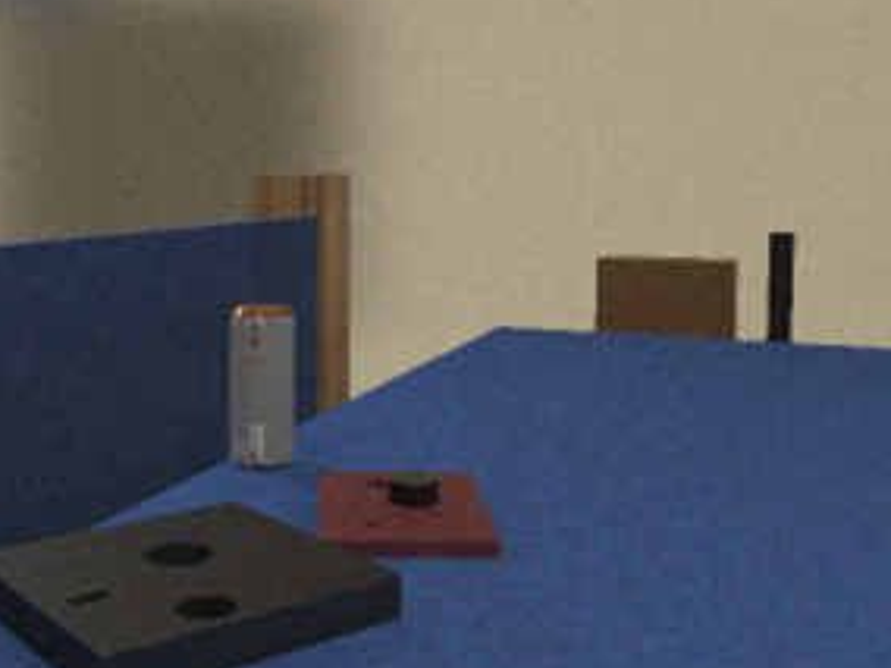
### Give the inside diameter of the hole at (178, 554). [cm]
4.1 cm

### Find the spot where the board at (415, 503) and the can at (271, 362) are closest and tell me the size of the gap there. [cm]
6.0 cm

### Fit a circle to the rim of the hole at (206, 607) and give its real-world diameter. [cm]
3.2 cm

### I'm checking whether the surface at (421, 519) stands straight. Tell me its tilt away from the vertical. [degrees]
88°

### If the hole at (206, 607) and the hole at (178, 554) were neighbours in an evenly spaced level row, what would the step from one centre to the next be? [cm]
8.6 cm

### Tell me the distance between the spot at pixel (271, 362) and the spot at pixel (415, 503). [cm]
19.6 cm

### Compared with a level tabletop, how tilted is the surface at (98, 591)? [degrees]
2°

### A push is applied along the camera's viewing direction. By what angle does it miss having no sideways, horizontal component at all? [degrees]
82°

